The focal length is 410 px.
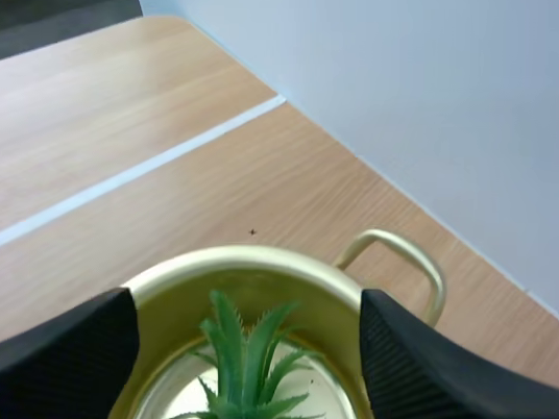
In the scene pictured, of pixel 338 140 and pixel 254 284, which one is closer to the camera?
pixel 254 284

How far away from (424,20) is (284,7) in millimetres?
141

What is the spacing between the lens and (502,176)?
0.792 feet

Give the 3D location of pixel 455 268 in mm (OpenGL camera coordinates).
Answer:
(127, -42, -287)

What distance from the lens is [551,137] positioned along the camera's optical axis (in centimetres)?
20.3

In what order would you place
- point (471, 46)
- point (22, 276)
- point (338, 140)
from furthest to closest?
point (338, 140) → point (22, 276) → point (471, 46)

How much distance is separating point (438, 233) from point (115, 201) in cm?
24.9

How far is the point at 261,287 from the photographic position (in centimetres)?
21.5

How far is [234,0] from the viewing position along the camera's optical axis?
38.5 cm

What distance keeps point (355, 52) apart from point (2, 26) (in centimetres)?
192.5

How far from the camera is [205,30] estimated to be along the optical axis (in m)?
0.470

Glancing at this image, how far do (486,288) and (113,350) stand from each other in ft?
0.841

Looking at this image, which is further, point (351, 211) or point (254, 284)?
point (351, 211)

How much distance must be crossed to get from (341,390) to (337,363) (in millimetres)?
14

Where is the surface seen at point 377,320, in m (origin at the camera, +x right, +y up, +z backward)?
(0.024, -0.027, -0.098)

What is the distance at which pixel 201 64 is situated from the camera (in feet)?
1.407

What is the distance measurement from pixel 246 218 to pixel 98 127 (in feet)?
0.546

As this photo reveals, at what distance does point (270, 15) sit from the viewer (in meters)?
0.349

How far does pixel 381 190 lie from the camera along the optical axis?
1.083 feet

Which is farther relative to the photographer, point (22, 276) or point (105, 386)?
point (22, 276)

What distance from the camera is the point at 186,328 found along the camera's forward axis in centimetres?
22.7

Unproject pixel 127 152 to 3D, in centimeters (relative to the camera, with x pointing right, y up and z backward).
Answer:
(-12.8, 4.8, -34.5)

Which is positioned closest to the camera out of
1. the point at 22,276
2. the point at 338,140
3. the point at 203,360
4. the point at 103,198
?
the point at 203,360
